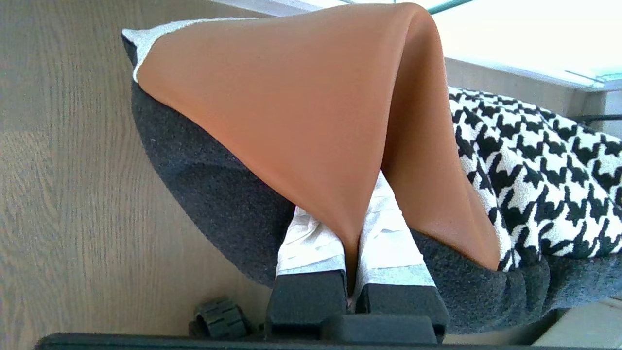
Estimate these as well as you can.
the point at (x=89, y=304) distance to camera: 0.47 m
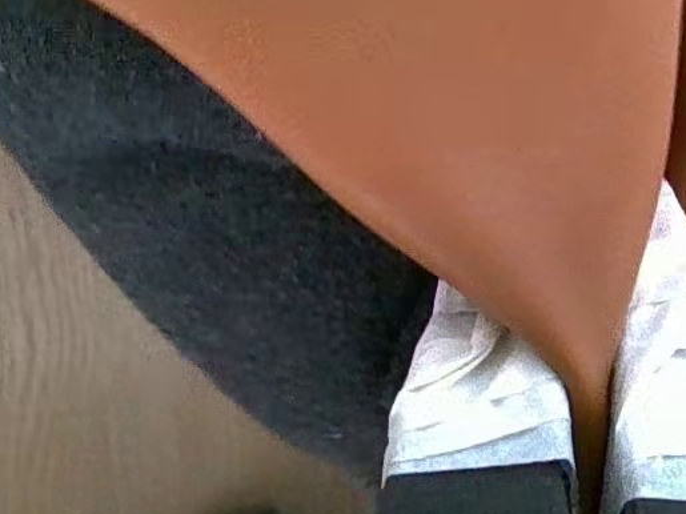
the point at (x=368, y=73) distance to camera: 0.12 m
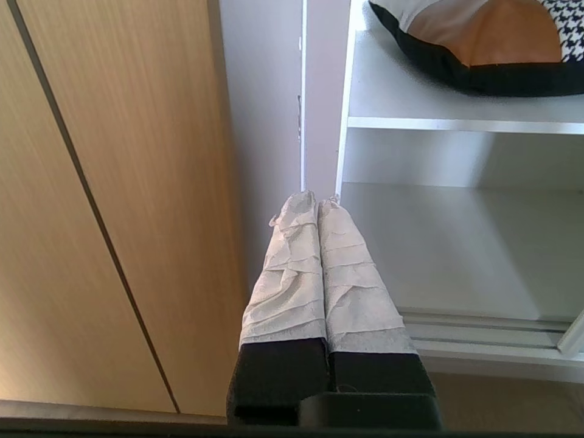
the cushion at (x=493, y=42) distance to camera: 0.61 m
